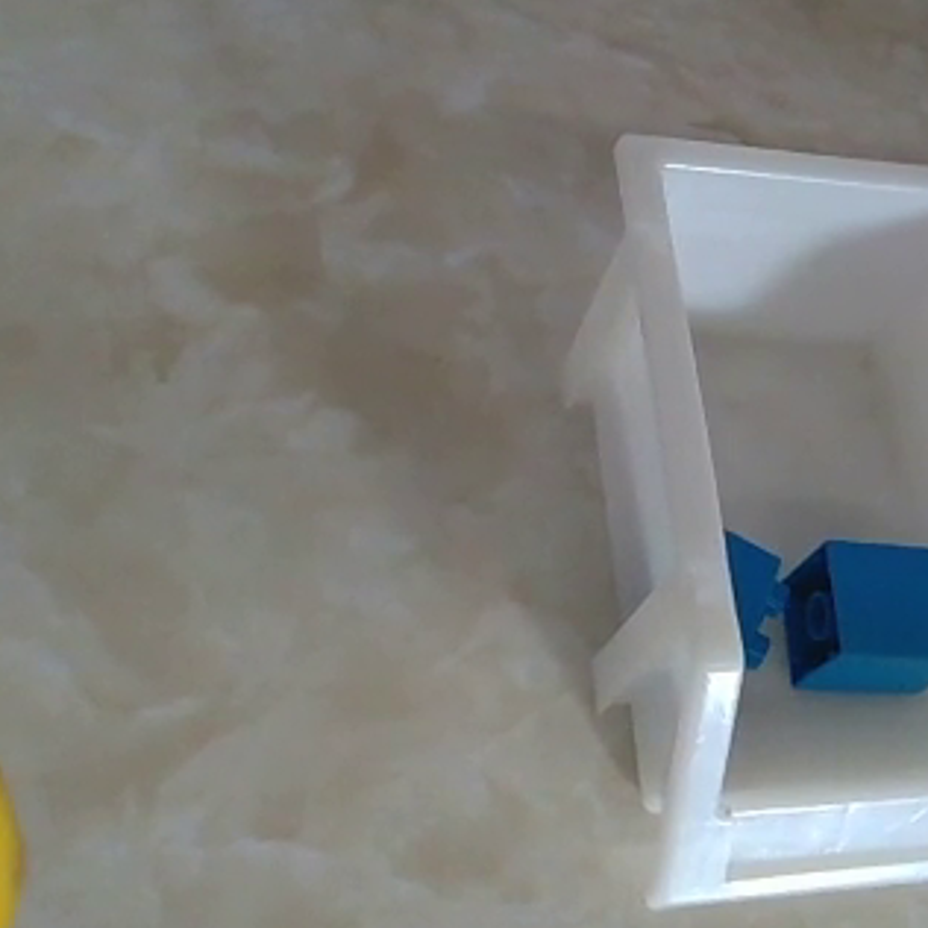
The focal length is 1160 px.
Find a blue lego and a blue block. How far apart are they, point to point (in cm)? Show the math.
Blue lego: pixel (756, 568), depth ≈ 29.8 cm
Blue block: pixel (879, 624), depth ≈ 29.8 cm
Gap across the image ≈ 3.5 cm
Depth gap = 29.8 − 29.8 = 0.0 cm
Distance = √(gap across the image² + depth gap²) = √(3.5² + 0.0²) = 3.5 cm
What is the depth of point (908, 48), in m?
0.48
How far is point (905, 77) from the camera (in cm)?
46.7
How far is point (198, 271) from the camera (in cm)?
33.8
